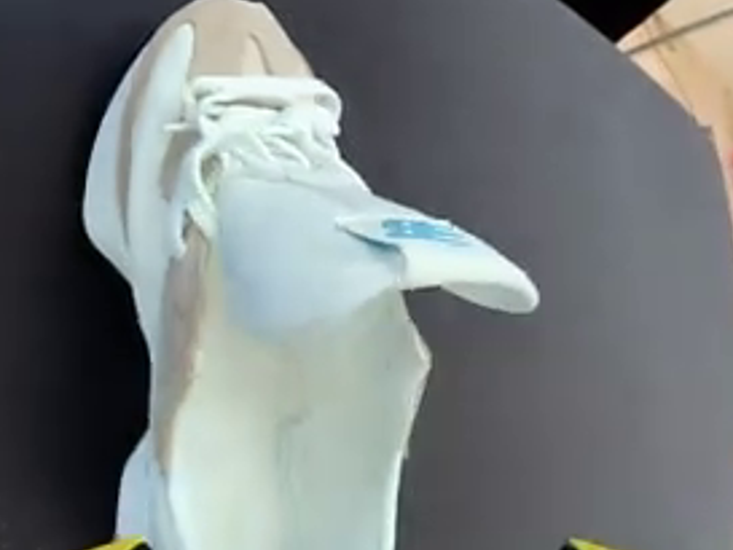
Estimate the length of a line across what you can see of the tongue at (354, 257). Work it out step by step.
True size ≈ 6.7 cm
Edge pixels: (218, 257), (500, 257)
Size in pixels = 500 - 218 = 282 px
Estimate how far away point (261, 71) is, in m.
0.198
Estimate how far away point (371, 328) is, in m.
0.169
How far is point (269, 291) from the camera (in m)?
0.116
